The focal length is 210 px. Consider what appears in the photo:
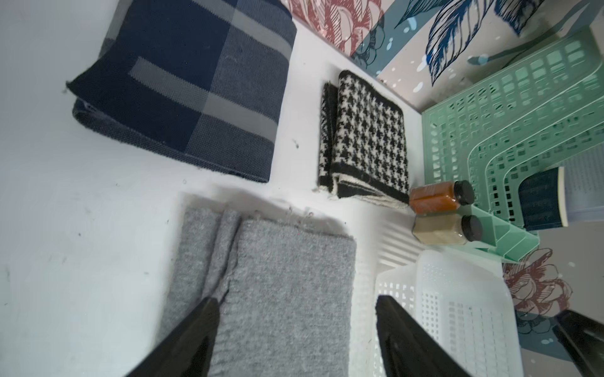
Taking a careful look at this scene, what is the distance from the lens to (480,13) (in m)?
0.411

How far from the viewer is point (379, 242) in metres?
0.393

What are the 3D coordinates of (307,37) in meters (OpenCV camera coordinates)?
(0.018, -0.275, 0.422)

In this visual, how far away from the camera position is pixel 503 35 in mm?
436

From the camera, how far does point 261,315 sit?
0.225 m

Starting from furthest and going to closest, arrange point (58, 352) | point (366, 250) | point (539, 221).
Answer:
point (539, 221) → point (366, 250) → point (58, 352)

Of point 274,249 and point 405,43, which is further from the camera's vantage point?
point 405,43

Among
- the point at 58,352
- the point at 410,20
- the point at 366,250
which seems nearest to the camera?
the point at 58,352

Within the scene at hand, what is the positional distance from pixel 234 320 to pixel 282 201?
0.153 m

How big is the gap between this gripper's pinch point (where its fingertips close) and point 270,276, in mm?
156

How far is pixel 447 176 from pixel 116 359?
59.2 centimetres

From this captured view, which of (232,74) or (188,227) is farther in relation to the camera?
(232,74)

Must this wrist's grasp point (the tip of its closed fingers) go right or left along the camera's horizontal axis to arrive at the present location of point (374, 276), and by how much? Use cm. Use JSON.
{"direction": "right", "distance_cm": 13.2}

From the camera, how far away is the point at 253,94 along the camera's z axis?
1.004ft

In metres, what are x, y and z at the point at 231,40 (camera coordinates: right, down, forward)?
(-0.097, -0.196, 0.308)

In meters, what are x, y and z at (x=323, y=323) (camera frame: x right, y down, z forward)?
(0.031, 0.159, 0.258)

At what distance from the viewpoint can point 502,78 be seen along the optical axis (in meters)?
0.425

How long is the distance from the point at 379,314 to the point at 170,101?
0.938 feet

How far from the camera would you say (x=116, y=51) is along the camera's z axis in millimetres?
225

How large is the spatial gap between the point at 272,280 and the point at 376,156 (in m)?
0.257

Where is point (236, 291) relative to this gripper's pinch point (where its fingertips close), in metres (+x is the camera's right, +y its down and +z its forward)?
(-0.063, 0.050, 0.118)

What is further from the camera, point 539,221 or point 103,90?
point 539,221

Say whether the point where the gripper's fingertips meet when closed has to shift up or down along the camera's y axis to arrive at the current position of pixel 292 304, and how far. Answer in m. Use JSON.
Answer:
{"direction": "down", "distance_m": 0.080}

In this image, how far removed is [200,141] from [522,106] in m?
0.557

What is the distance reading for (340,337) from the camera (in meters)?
0.264

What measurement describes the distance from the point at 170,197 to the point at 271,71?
0.223m

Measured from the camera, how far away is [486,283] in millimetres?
361
